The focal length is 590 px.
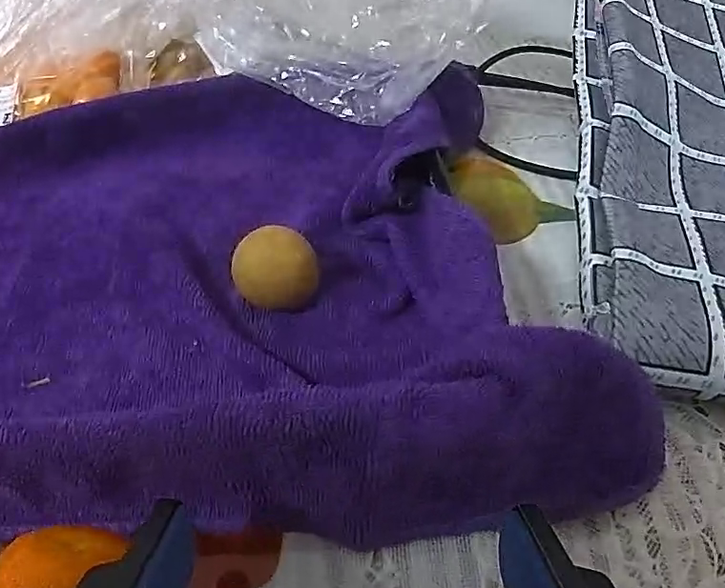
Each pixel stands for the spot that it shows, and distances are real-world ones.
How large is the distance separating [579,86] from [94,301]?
0.743ft

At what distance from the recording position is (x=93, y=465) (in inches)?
4.62

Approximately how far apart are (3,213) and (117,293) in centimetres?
11.9

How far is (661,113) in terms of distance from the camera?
220 millimetres

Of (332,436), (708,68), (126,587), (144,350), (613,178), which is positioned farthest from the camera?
(708,68)

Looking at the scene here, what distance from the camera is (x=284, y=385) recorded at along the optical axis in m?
0.157

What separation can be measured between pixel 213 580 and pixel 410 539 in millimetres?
48

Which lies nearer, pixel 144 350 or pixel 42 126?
pixel 144 350

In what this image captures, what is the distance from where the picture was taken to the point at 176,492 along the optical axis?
0.123 metres

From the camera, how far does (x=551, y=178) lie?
9.88 inches

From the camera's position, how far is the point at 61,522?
0.128 metres

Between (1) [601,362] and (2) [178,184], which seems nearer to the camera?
(1) [601,362]

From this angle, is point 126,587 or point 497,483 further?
point 497,483

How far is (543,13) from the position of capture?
16.51 inches

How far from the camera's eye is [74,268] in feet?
0.690

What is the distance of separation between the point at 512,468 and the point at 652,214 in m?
0.124

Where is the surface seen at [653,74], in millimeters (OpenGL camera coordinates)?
(129, 101, -228)

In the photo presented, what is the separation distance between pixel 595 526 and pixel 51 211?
0.256m

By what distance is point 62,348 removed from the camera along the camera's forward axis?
17.8 centimetres

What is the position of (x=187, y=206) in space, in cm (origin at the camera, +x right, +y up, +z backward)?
(-7.2, 3.7, -23.4)

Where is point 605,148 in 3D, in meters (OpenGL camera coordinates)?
(0.097, 0.060, -0.218)

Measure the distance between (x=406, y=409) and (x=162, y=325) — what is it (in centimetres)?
9.9

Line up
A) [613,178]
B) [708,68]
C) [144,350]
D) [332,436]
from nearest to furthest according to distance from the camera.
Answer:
1. [332,436]
2. [144,350]
3. [613,178]
4. [708,68]
